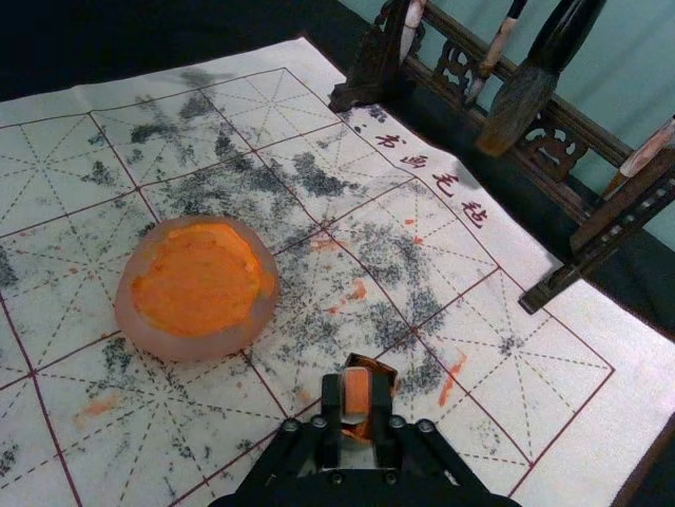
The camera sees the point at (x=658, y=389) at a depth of 27.3 centimetres.
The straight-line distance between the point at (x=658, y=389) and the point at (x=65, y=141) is 46.2 centimetres.
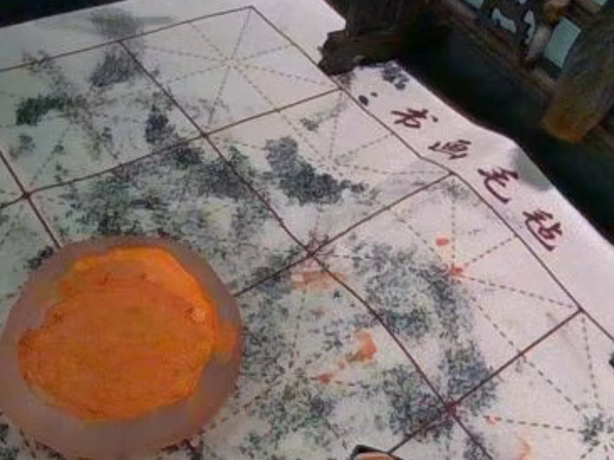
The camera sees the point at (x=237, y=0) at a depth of 46.9 centimetres.
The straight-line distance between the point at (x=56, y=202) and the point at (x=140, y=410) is 13.0 centimetres.
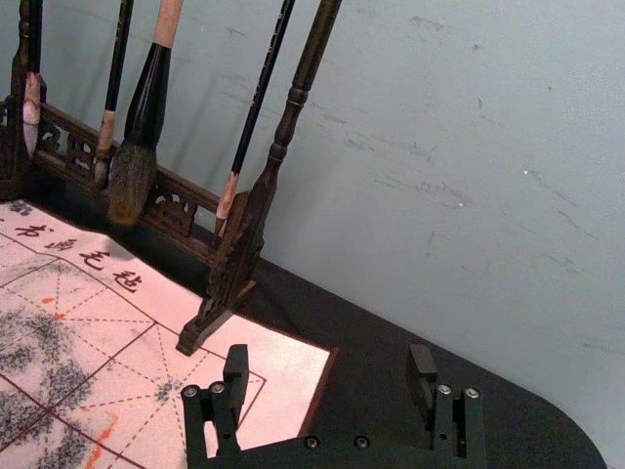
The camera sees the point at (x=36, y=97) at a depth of 32.7 centimetres.
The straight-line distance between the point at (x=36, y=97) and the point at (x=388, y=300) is 38.7 centimetres.
